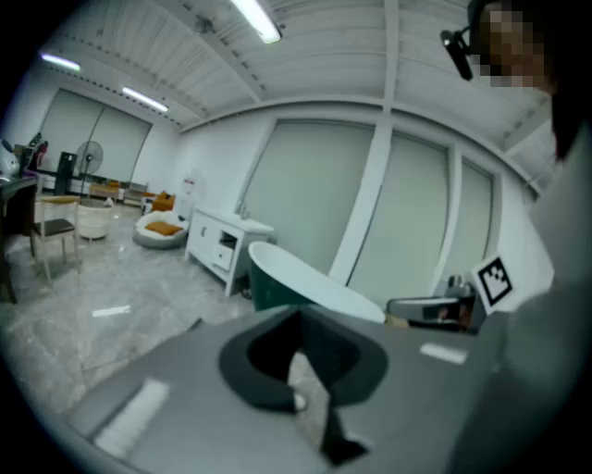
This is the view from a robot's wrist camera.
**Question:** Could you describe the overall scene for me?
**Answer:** This is a fisheye view of a bright indoor room with a shiny grey tiled floor, white walls, large covered windows and strip lights on a white ceiling. A white cabinet and a green and white bathtub stand near the windows, while a chair, a standing fan and a round cushioned pet-style bed are on the left. Part of a person with a blurred face is at the upper right, near a black and white square marker.

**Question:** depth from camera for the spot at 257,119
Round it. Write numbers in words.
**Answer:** one hundred ninety-four centimetres

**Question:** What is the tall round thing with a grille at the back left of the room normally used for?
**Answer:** Blowing air to cool people

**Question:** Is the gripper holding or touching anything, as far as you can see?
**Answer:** Nothing clearly visible in its grip

